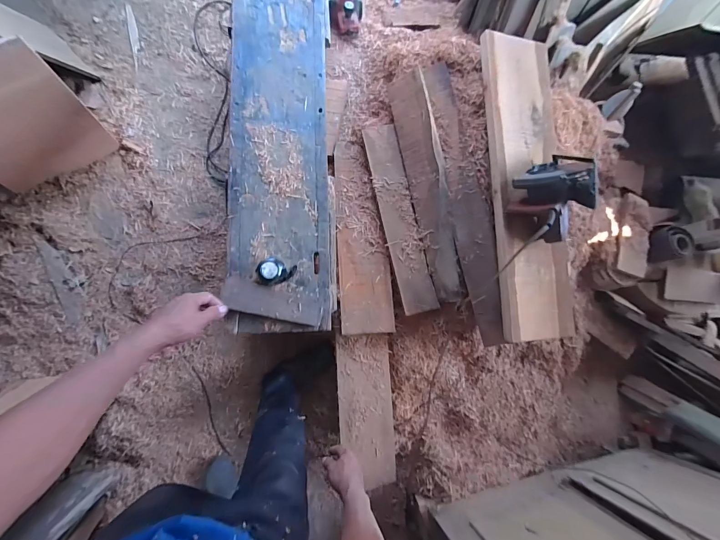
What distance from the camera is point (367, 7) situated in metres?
1.530

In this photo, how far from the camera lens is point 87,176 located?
1234 mm

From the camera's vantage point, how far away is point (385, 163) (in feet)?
3.728

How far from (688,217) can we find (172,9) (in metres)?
2.623

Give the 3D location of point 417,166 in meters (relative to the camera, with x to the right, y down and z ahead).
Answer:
(0.202, -0.363, 1.114)

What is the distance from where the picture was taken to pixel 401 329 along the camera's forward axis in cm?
113.1

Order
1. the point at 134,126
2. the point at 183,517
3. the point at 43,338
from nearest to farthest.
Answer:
the point at 183,517, the point at 43,338, the point at 134,126

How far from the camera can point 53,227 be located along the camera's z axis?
46.93 inches

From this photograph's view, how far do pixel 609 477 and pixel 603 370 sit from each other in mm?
488

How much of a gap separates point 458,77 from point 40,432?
142.5cm

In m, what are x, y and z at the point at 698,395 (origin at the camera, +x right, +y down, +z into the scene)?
(1.471, 0.546, 1.381)

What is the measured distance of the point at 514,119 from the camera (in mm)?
1081

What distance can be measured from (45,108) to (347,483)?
1.455 m

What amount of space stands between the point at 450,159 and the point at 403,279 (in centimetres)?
44.6

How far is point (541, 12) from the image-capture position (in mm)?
1229

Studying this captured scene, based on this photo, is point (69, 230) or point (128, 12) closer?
point (69, 230)

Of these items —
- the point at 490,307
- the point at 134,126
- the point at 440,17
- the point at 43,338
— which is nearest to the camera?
the point at 490,307

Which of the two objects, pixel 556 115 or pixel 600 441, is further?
pixel 600 441

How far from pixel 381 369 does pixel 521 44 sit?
123.7 centimetres

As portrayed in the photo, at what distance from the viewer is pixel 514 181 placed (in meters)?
0.926

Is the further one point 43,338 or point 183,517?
point 43,338

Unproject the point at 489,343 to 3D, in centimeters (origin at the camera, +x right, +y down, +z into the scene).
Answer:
(42.1, 24.0, 103.7)

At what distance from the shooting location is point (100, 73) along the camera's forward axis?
129.2cm
